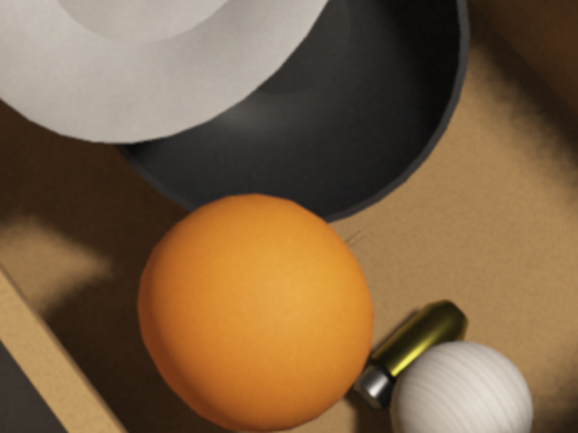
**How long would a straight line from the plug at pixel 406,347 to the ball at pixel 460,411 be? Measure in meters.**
Straight line: 0.052 meters.

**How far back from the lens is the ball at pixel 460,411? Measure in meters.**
Roughly 0.486 meters from the viewpoint.

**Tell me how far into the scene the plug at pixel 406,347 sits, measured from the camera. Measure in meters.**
Close to 0.533 meters.

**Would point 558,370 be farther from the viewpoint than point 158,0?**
yes

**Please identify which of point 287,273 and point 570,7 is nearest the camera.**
Should be point 287,273.

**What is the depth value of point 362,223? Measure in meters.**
About 0.574 meters from the camera.

